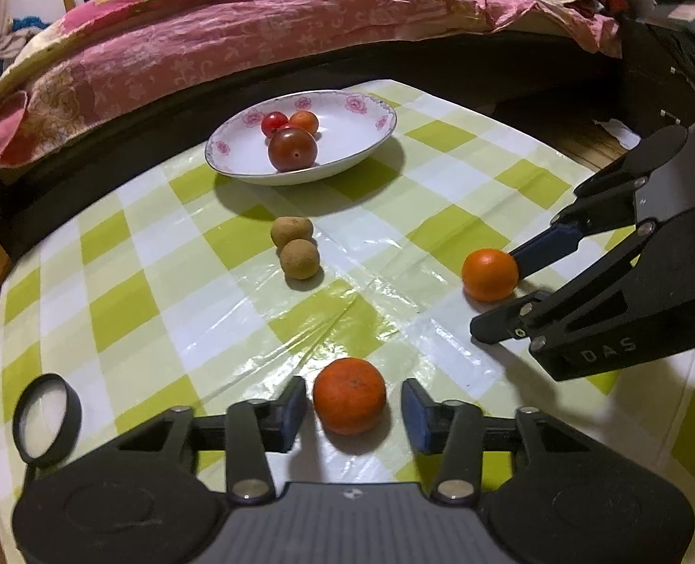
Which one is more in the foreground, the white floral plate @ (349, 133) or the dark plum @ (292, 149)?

The dark plum.

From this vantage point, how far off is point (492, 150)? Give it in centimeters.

30.7 centimeters.

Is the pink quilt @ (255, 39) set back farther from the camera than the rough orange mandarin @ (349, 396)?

Yes.

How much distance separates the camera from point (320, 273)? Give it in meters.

0.224 meters.

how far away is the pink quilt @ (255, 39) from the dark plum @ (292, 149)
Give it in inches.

8.2 inches.

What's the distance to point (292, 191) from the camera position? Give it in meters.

0.289 meters.

